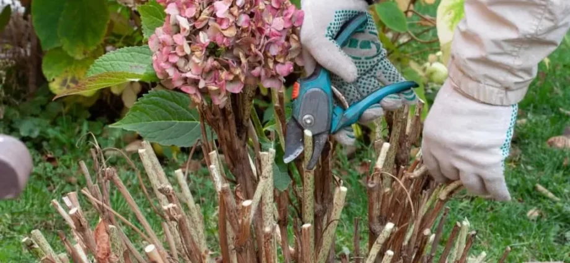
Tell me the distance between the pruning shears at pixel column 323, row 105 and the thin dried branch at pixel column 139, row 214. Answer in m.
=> About 0.32 m.
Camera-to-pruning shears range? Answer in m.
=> About 1.23 m.
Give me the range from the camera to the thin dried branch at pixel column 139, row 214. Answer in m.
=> About 1.38 m.
